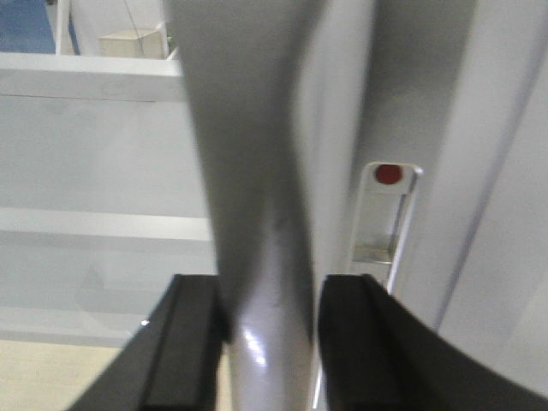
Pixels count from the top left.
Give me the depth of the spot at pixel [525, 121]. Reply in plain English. The spot at pixel [525, 121] sits 6.0 in from the camera.
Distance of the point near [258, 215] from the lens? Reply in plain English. Measured from the camera, the point near [258, 215] is 2.5 in away.
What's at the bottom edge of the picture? dark, blurry gripper fingers
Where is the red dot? The red dot is on the upper end of a pale, narrow frame, to the right of the grey column.
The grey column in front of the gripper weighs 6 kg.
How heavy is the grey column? 6 kg
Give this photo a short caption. Close-up of a blurry grey column
